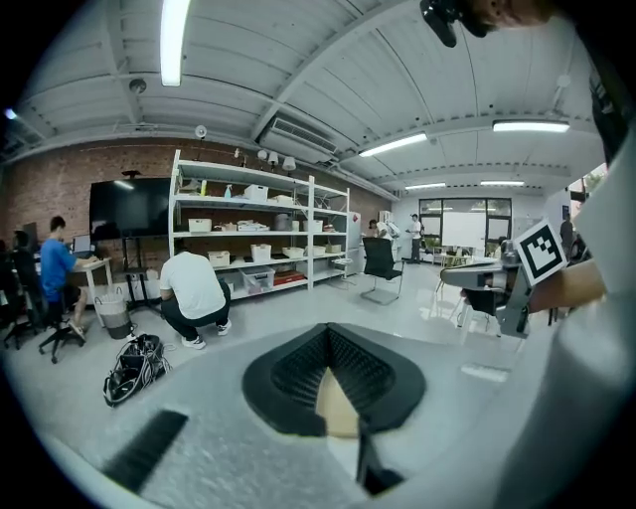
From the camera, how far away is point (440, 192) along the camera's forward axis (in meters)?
4.894

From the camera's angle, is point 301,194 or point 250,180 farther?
point 301,194

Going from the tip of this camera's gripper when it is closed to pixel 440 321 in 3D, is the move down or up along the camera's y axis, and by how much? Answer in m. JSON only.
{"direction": "down", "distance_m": 0.931}

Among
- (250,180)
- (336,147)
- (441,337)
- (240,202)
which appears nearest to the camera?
(441,337)

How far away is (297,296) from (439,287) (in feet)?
10.495

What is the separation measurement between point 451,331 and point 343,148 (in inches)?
156.07

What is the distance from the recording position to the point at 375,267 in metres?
2.442

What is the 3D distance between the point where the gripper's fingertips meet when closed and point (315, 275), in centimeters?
304.8

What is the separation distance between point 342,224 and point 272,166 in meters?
1.945

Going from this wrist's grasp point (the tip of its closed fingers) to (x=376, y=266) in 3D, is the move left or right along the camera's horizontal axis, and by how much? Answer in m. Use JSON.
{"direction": "right", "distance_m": 0.888}

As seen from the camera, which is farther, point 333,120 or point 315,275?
point 315,275

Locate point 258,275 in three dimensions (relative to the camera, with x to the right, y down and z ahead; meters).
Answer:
(-0.901, 0.356, 2.009)

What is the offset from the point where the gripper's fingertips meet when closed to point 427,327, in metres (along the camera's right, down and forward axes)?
(1.335, 0.932, 1.456)

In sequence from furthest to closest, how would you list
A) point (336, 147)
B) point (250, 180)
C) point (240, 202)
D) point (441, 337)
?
point (336, 147) > point (250, 180) > point (240, 202) > point (441, 337)

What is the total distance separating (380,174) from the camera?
174.27 inches

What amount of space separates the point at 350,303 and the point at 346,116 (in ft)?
10.289

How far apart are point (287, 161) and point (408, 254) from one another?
19.341 feet

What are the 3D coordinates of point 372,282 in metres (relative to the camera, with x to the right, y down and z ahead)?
(1.117, 0.728, 3.258)

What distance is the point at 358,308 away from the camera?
6.997 feet

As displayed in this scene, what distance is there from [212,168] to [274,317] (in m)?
2.156

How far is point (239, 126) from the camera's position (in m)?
2.104

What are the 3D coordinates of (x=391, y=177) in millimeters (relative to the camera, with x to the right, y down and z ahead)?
(2243, -2410, 4402)

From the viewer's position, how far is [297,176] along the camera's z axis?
3148mm

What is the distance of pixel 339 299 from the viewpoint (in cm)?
241.3

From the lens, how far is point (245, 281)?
2018mm

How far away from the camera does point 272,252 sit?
2.894 meters

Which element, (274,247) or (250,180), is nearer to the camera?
(250,180)
